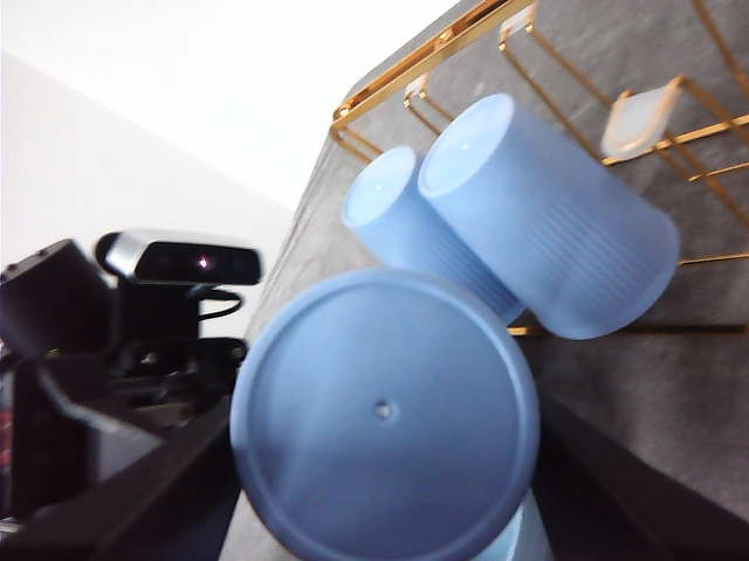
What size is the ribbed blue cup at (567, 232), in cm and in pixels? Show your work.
True size ≈ 12.5 cm
Endpoints: (455, 120), (645, 310)
Apparent size = sqrt((645 - 455)^2 + (310 - 120)^2) = 269 px
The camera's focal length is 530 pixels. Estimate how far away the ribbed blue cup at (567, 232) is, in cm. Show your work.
Distance from the camera = focal length * true size / apparent size = 530 * 12.5 / 269 = 24.6 cm
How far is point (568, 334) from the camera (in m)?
0.269
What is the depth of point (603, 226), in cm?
22.7
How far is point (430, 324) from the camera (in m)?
0.098
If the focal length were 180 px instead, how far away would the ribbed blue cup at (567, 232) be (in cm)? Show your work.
Distance from the camera = focal length * true size / apparent size = 180 * 12.5 / 269 = 8.4 cm
